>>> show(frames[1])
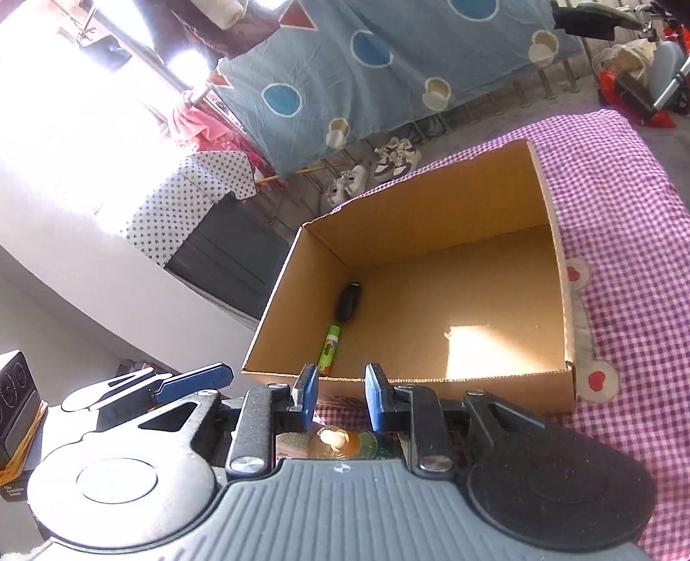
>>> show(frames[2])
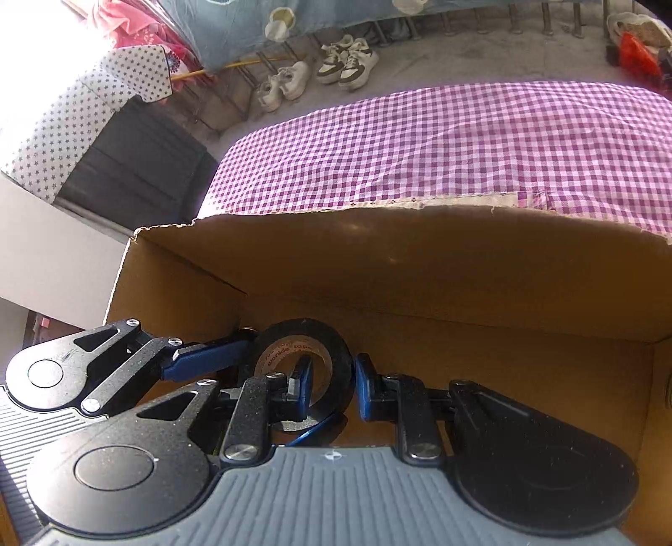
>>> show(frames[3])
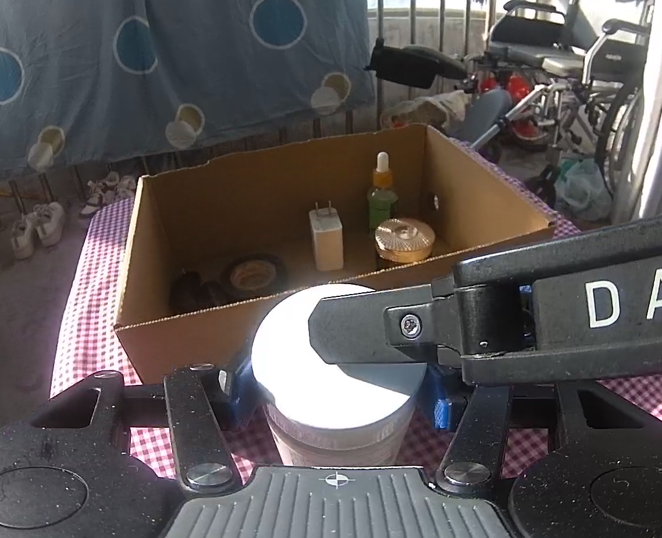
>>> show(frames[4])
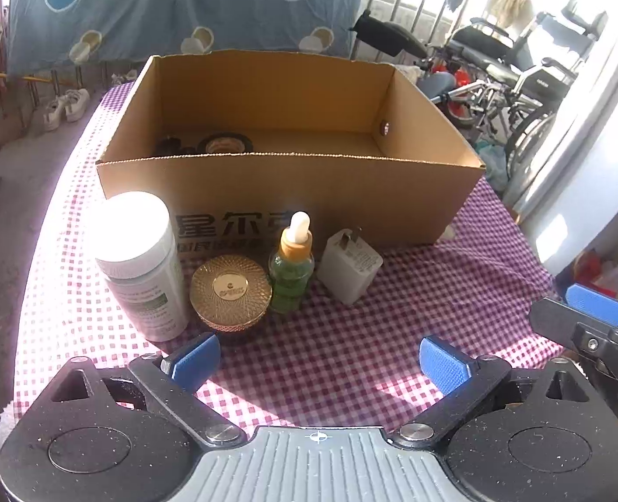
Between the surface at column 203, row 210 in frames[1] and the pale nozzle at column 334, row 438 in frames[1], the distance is 110 cm.
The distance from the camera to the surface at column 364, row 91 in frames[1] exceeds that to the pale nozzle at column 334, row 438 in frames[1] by 102 cm.
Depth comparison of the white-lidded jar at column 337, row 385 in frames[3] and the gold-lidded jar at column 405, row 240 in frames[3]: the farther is the gold-lidded jar.
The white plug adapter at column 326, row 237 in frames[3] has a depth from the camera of 39 cm.
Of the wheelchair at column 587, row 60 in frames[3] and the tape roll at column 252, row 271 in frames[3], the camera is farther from the wheelchair.
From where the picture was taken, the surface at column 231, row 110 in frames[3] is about 144 cm away.
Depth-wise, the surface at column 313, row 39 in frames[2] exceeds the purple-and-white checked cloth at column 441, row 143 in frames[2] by 82 cm.
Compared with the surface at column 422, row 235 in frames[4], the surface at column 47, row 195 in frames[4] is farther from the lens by 51 cm.
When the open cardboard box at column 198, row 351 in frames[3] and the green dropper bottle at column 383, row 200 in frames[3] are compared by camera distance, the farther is the green dropper bottle.
